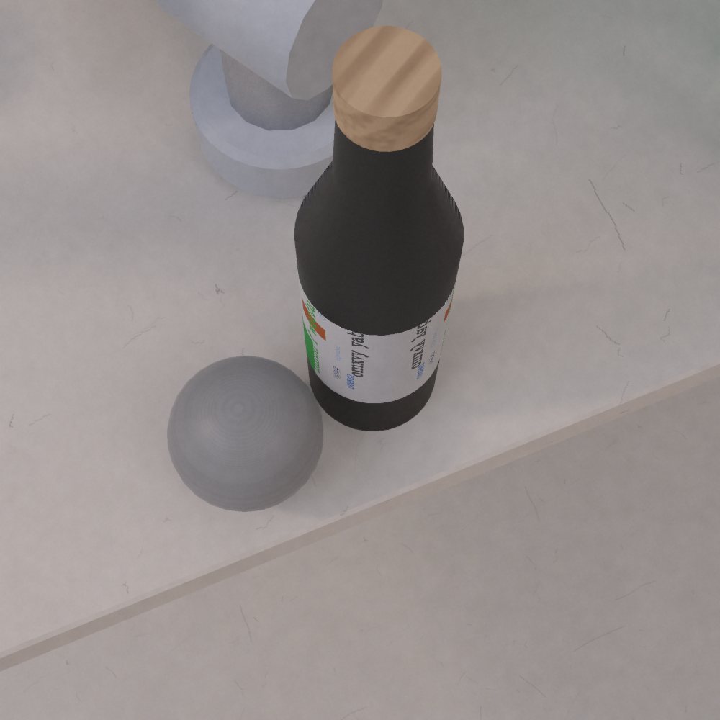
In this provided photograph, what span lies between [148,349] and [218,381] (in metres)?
0.086

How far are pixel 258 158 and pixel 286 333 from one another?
0.084 metres

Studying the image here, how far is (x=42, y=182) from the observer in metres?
0.547

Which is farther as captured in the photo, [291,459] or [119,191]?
[119,191]

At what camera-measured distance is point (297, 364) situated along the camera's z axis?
51.2cm

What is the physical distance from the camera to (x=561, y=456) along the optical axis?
129.3 centimetres

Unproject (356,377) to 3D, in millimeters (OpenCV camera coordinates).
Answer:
(-1, 7, 437)

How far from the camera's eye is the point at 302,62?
1.459ft

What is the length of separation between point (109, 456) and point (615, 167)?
0.948 ft

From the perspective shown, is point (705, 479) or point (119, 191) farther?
point (705, 479)

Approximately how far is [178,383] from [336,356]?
114mm

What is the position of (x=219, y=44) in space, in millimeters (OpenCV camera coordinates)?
(-59, -134, 460)

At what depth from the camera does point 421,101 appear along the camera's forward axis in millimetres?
293

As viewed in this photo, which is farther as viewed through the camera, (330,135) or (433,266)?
(330,135)

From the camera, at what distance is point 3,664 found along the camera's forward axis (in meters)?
0.477

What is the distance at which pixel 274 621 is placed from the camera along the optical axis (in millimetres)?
1220

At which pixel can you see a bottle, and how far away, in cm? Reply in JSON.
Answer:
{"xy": [379, 237], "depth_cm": 34.7}

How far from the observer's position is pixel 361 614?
1224 millimetres
